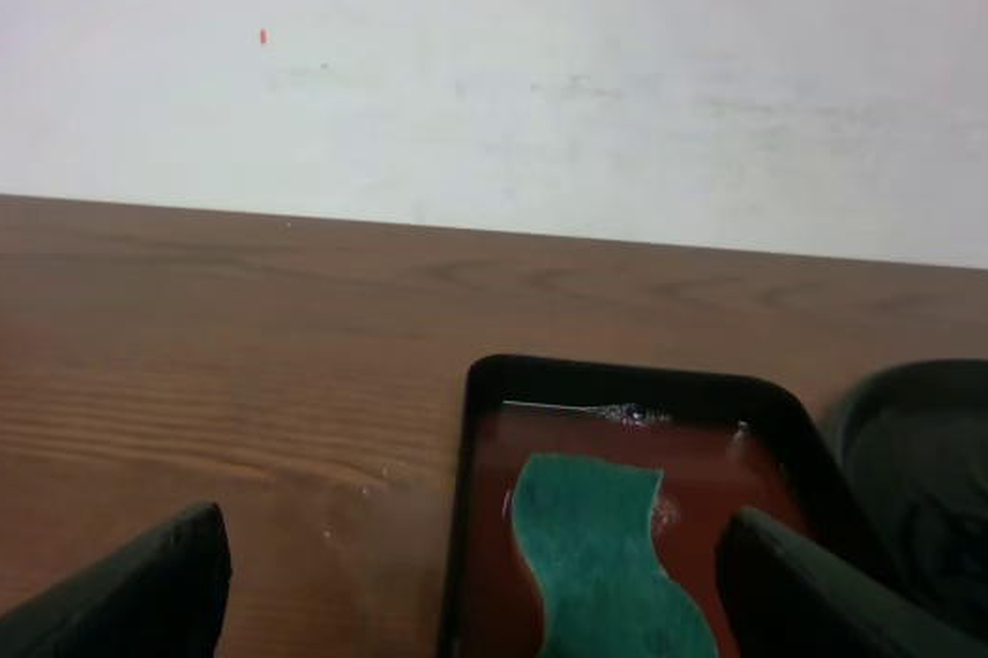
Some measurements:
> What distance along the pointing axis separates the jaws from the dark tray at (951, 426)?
Still 24.6cm.
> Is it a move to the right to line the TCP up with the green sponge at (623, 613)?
yes
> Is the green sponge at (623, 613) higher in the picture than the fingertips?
No.
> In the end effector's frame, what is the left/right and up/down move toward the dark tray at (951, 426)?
It's 30.4cm right and 15.8cm down in the gripper's frame.
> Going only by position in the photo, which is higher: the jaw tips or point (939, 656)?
In the photo, the jaw tips appear higher than point (939, 656).
